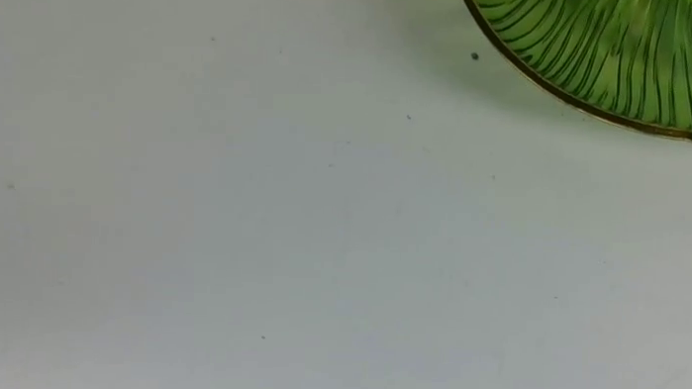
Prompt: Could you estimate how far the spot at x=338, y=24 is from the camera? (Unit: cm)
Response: 34.6 centimetres

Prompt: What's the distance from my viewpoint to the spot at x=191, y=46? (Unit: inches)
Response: 14.5 inches

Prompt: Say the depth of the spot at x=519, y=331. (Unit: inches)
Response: 12.5 inches

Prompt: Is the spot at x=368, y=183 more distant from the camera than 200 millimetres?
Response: yes

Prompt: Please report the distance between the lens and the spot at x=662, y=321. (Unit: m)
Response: 0.298 metres

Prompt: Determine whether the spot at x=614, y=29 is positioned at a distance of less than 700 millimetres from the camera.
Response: yes

